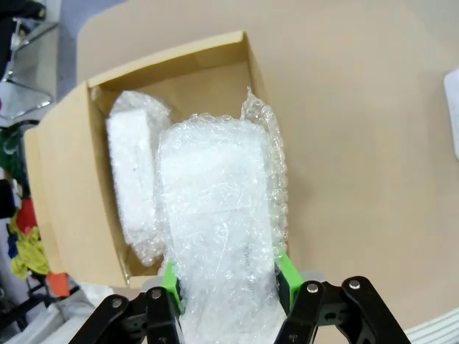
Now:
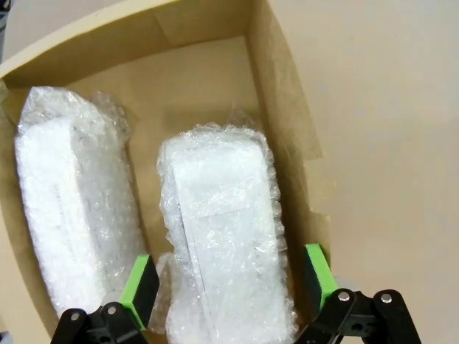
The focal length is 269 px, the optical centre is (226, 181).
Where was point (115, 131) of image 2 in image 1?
[168, 119]
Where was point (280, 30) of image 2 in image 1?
[258, 64]
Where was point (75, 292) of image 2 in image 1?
[140, 209]
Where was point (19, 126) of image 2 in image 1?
[110, 113]
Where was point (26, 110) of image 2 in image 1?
[117, 103]
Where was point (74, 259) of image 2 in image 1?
[143, 188]
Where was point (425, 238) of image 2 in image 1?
[383, 200]
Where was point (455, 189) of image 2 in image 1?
[409, 164]
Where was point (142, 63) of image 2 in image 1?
[183, 78]
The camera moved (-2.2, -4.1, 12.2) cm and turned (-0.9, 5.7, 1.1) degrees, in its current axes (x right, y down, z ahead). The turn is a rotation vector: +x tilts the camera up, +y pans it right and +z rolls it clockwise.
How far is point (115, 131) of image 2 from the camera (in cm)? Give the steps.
In image 1: (168, 119)
Lens distortion: too large to triangulate
Depth ≈ 17.5 cm
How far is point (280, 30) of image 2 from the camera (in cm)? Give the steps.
In image 1: (258, 64)
Lens distortion: too large to triangulate
Depth ≈ 11.5 cm
